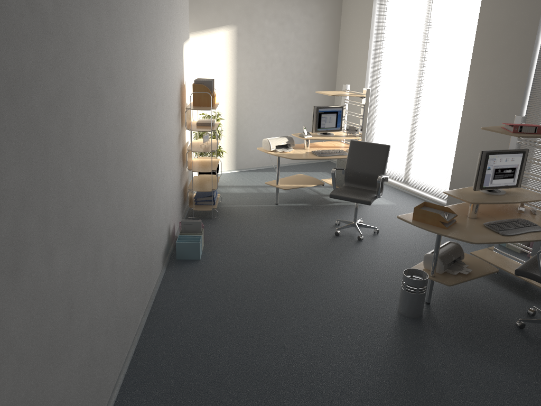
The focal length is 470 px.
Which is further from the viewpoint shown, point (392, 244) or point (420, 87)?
point (420, 87)

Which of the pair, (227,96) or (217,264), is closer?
(217,264)

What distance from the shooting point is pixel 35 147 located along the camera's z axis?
1.89 metres

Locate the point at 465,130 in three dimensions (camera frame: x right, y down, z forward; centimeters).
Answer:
(255, -94, 611)

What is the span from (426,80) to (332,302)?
13.5ft

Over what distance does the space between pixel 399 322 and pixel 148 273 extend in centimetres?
216

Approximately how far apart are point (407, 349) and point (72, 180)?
8.83ft

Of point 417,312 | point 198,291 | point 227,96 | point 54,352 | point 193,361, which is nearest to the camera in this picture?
point 54,352

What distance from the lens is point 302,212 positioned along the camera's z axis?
6.25m

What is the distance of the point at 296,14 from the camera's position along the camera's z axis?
25.0 feet

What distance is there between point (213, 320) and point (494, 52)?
14.9 feet

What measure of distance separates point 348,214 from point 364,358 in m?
2.95

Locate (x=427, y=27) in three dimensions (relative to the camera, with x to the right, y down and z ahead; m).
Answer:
(2.22, -2.48, 6.63)

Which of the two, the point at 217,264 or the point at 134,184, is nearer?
the point at 134,184

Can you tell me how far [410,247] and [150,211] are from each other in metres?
2.96

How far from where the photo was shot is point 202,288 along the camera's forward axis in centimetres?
432

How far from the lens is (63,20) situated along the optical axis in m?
2.14

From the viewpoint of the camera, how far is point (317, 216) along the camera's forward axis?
20.1 ft

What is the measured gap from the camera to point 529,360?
11.5 feet

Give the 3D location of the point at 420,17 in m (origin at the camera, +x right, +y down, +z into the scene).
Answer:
(2.16, -2.67, 6.74)

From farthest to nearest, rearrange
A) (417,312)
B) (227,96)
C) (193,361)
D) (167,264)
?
(227,96) → (167,264) → (417,312) → (193,361)

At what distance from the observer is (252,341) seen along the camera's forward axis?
11.9ft

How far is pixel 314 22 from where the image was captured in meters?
7.81
